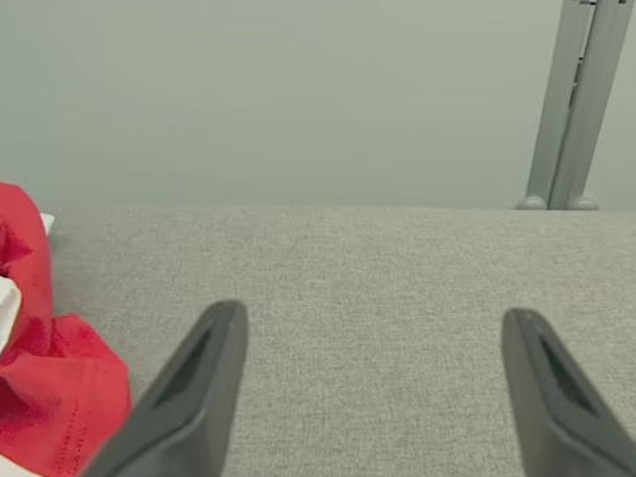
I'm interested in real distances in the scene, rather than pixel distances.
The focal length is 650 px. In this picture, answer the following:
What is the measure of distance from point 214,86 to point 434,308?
0.444m

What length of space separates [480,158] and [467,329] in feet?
1.498

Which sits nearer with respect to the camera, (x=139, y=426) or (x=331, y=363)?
(x=139, y=426)

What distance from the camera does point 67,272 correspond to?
35.3 centimetres

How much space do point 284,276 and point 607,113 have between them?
515 millimetres

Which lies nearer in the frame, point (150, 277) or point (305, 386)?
point (305, 386)

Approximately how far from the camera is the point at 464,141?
71.8 cm

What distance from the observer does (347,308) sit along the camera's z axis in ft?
1.053

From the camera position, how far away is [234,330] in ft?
0.314

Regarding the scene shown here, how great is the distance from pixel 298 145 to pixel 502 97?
0.740 ft

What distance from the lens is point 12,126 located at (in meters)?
0.705

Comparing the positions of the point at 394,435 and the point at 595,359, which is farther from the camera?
the point at 595,359

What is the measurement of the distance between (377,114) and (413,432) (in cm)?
50.1

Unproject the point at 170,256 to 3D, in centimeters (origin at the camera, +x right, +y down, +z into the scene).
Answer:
(-8.4, 1.1, 37.1)

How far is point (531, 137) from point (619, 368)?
1.579 ft

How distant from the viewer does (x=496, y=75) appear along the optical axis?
68.3 centimetres

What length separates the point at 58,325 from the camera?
287mm

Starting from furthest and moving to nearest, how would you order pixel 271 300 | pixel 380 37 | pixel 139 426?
pixel 380 37 → pixel 271 300 → pixel 139 426

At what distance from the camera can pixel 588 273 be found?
0.356 metres

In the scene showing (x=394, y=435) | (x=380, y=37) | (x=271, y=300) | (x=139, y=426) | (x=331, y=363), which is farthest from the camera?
(x=380, y=37)

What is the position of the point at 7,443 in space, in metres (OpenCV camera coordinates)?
(-0.114, 0.075, 0.235)

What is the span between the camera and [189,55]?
672 millimetres

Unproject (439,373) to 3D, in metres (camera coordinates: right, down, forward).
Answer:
(0.053, 0.059, 0.276)
